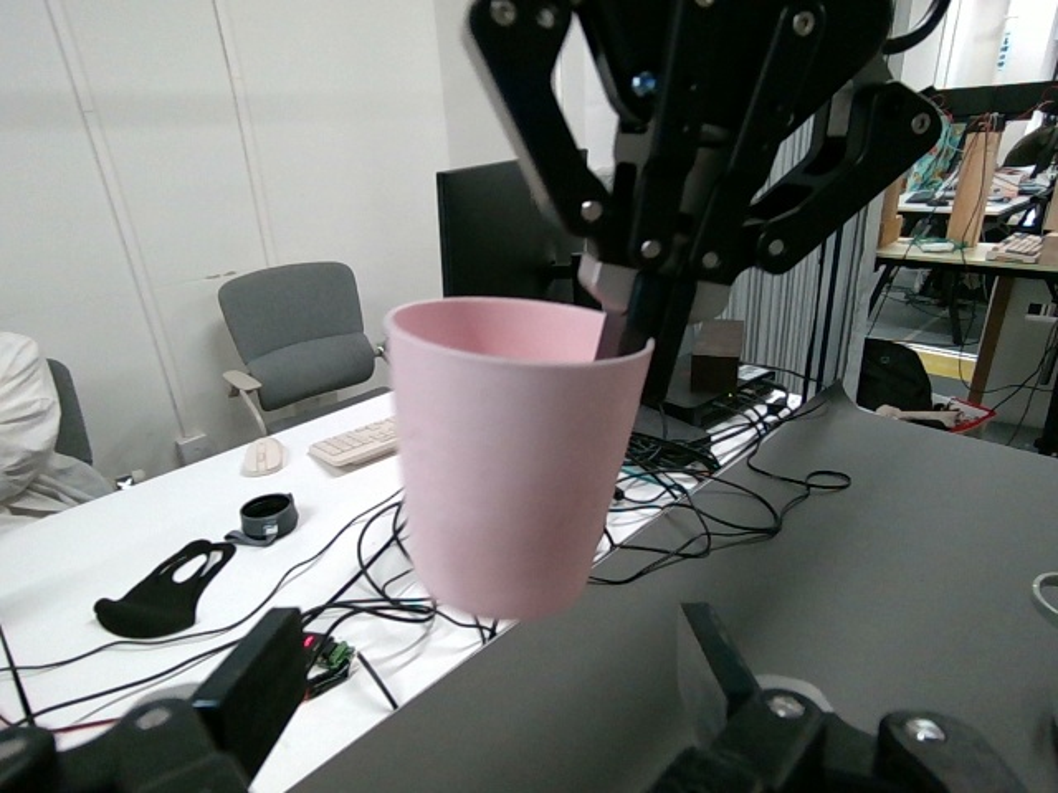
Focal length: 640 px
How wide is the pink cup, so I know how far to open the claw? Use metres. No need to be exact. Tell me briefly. For the pink cup, the width is 0.07 m.
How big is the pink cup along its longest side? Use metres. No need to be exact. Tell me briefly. End to end, the pink cup spans about 0.12 m.
